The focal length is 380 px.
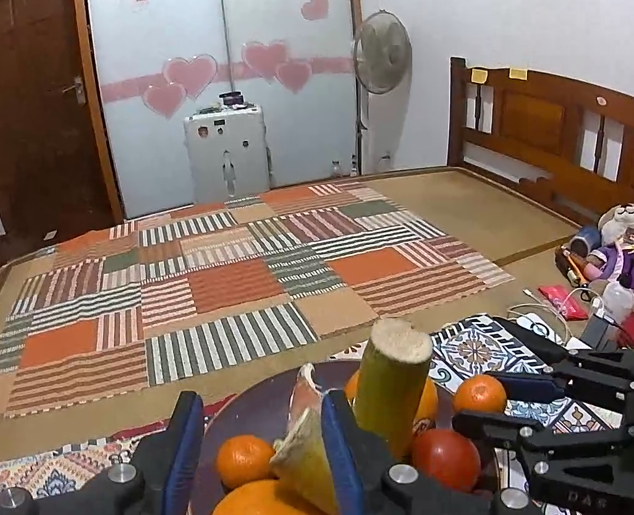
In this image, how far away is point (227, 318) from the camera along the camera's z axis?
2.254 ft

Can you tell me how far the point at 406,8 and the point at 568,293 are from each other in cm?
162.8

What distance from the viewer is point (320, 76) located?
2040 mm

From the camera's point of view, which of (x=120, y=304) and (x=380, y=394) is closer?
(x=380, y=394)

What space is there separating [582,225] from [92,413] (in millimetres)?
1497

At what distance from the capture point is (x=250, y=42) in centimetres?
180.1

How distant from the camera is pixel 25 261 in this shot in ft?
3.102

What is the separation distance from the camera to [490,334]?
1.136 feet

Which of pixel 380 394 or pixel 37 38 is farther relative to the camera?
pixel 37 38

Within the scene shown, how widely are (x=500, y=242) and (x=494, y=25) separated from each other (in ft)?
3.186

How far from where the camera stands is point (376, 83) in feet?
5.497

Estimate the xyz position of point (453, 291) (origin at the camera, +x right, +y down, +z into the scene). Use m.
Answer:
(0.288, 0.064, 0.758)

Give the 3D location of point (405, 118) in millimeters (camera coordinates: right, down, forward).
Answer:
(496, -768, 1962)

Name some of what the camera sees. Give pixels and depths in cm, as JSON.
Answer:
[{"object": "tomato", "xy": [447, 457], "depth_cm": 17.5}, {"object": "patchwork mat", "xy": [233, 278], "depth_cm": 81.0}, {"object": "dark brown bowl", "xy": [230, 420], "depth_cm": 24.0}]

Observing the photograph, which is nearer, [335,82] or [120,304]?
[120,304]

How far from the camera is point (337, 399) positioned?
11.0 centimetres

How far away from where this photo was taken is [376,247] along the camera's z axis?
926 mm

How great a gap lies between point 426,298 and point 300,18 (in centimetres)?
183.3
